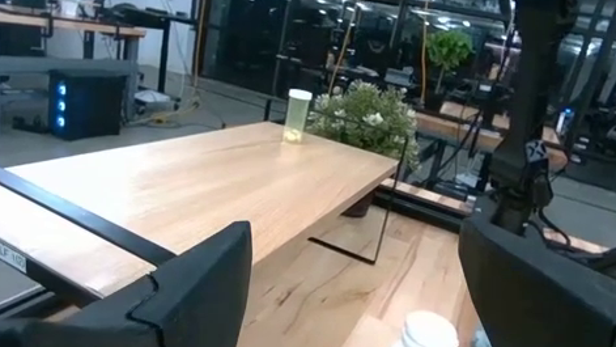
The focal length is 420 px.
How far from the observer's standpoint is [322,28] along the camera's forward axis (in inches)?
159.87

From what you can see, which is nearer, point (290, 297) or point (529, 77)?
point (290, 297)

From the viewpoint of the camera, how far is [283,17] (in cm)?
432.8

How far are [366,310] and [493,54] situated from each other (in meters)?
2.279

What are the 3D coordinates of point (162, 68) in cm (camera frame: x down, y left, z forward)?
(-99.6, 137.7, 402.1)

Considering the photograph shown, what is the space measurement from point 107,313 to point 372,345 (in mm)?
398

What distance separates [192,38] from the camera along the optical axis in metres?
4.393

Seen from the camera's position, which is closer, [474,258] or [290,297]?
[474,258]

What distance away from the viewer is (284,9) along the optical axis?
4.305 metres

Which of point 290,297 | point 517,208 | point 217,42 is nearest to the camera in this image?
point 290,297

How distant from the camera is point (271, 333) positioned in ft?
1.348

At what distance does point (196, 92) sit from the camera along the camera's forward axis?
14.302ft

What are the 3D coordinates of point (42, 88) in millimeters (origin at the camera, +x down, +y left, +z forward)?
(-633, 1969, 3145)

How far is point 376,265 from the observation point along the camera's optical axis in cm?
57.3

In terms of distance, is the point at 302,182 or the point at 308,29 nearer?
the point at 302,182

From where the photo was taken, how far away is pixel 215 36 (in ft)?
14.963

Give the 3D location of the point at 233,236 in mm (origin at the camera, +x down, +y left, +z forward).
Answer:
(14, 16, 95)

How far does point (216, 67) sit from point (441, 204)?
419.8cm

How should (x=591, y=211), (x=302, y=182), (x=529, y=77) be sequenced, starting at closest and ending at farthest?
(x=302, y=182) → (x=529, y=77) → (x=591, y=211)

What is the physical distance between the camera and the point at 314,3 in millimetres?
4040

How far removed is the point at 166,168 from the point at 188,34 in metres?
4.391

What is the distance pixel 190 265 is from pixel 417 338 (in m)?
0.278

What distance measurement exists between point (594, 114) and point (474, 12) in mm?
2080
